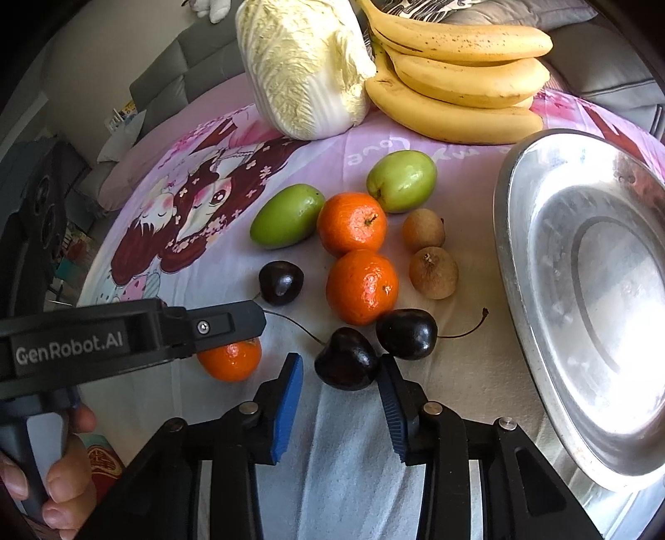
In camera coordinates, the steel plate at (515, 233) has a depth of 10.1 cm.
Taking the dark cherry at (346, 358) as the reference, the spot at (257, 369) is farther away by 3.0 cm.
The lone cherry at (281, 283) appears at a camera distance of 14.1 cm.
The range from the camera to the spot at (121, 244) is 28.1 cm.
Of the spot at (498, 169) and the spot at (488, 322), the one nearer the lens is the spot at (488, 322).
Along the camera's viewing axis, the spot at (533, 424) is 7.9 cm out.
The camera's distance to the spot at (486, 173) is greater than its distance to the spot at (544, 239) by 3.3 cm.
